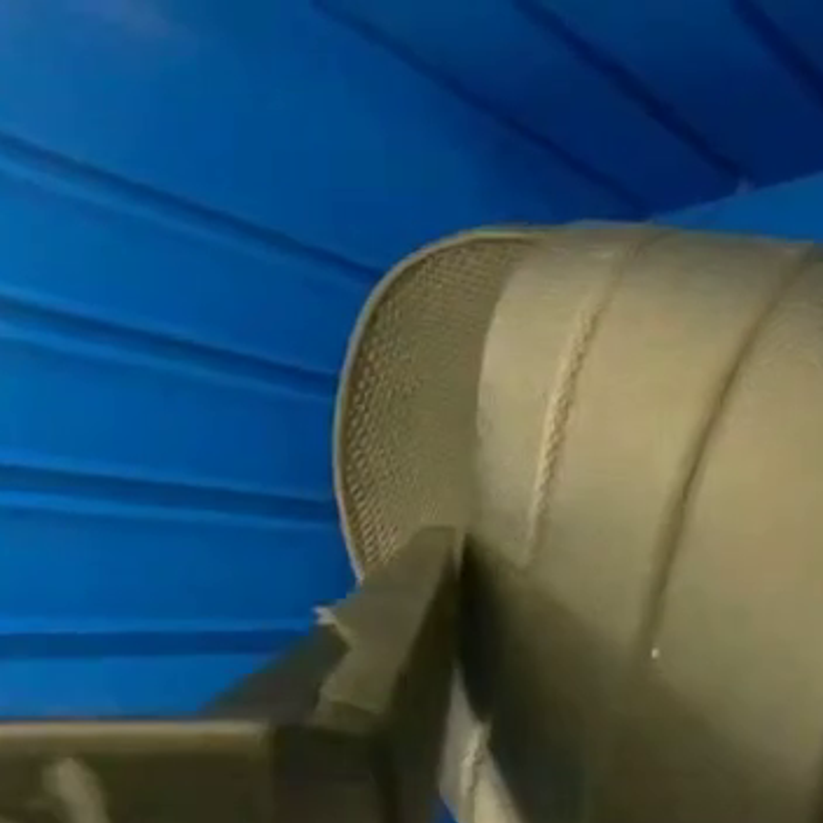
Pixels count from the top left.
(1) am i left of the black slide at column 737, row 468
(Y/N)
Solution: Y
